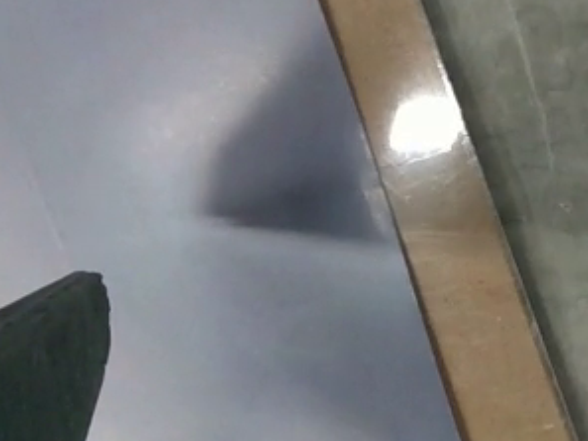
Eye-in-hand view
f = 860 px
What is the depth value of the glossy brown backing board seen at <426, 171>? About 6 in from the camera.
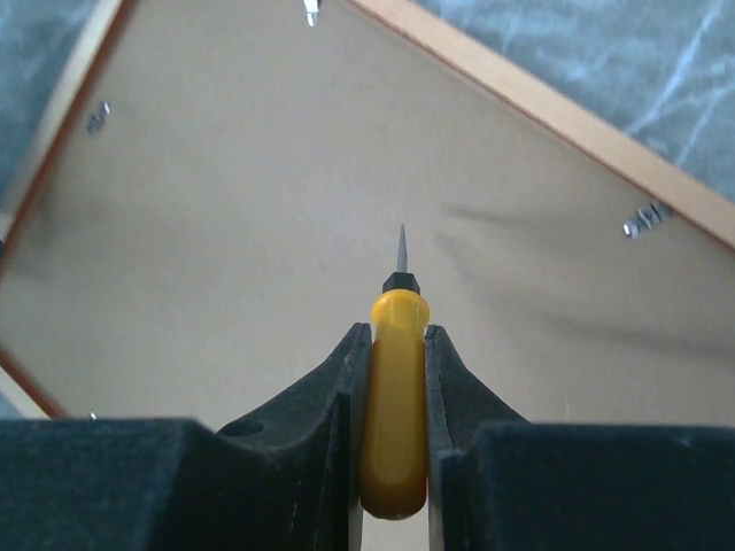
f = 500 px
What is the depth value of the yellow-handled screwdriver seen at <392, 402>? About 4 in from the camera.
